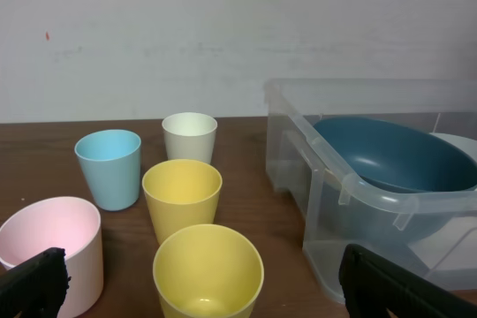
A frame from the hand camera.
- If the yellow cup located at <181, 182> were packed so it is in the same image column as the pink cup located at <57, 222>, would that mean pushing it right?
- no
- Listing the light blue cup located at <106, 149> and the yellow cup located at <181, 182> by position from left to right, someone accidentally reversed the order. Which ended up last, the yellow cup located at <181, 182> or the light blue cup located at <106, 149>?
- the light blue cup
